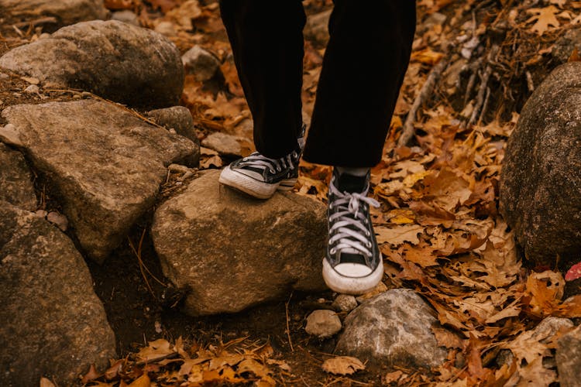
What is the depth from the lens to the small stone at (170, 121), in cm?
295.3
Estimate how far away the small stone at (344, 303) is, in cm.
229.9
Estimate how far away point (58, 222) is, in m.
2.102
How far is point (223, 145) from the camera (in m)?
3.307
